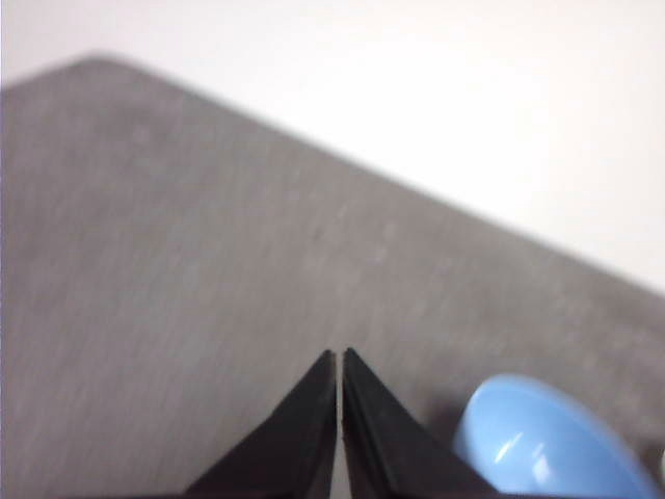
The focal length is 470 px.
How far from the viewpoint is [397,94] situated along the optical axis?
0.675 meters

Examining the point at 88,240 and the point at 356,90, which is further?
the point at 356,90

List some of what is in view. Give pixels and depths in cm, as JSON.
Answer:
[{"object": "blue bowl", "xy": [546, 443], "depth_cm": 32.4}]

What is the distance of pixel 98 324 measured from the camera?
283mm

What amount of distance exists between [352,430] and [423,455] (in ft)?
0.088

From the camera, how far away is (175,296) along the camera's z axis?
1.082 feet

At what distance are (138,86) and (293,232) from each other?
328mm

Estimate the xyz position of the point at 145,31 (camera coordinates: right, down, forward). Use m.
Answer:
(-0.261, -0.294, 0.639)

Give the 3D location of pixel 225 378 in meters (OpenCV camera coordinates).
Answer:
(-0.070, 0.079, 0.290)

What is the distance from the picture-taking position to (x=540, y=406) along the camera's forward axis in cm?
32.5

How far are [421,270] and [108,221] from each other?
0.317 metres

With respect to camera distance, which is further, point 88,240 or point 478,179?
point 478,179

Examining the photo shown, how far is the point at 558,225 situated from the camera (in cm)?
77.7

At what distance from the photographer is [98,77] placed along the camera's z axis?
23.38 inches

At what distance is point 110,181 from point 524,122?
21.87 inches

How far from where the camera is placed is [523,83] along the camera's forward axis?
0.659m

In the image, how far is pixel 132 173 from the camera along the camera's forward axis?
0.440 meters

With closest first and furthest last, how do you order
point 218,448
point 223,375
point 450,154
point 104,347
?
point 218,448 → point 104,347 → point 223,375 → point 450,154
